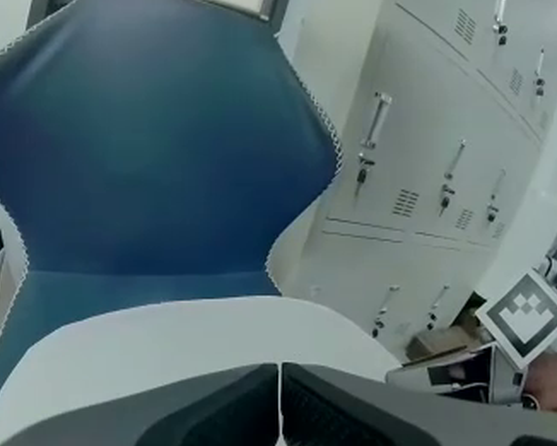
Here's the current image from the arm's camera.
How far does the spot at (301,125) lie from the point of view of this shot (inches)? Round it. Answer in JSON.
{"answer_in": 14}

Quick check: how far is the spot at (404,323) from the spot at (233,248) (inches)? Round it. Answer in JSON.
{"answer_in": 31}

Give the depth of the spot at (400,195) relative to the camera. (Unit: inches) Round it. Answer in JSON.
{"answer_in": 23}

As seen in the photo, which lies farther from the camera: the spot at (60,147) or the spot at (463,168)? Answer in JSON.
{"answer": "spot at (463,168)"}

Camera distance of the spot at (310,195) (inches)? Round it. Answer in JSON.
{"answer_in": 16}

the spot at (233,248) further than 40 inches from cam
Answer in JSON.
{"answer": false}

